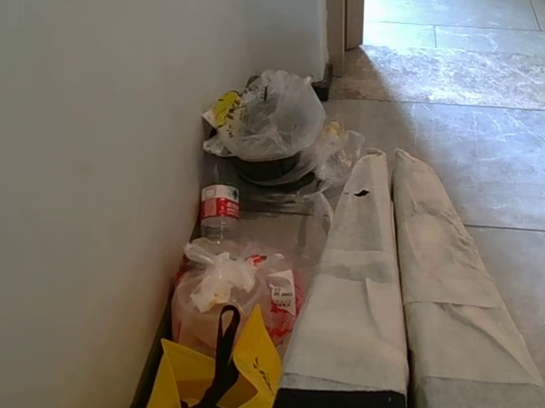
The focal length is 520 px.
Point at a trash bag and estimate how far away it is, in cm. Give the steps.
Position in the image: (265, 118)
Opposite edges: (204, 115), (324, 115)
Span in the image = 324 − 204 = 120 px
Actual span ≈ 21.4 cm
Depth = focal length × actual span / span in the image = 520 × 21.4 / 120 = 92.7 cm
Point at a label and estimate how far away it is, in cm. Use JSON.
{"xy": [219, 196], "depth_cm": 91.5}
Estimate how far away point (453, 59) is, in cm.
139.1
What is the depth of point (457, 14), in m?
1.57
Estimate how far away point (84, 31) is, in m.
0.54
